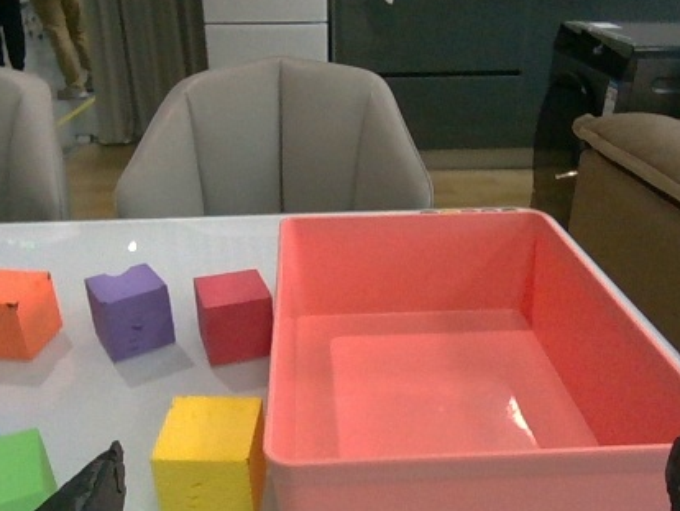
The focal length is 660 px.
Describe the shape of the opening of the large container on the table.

Rectangular with rounded corners

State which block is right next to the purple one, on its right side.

The red block is next to the purple block, on its right.

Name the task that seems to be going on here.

Putting blocks into a bin

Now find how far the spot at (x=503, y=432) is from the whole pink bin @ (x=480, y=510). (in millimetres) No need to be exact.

approx. 159mm

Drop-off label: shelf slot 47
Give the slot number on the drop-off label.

Slot 47

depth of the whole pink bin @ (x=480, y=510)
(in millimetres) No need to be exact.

approx. 334mm

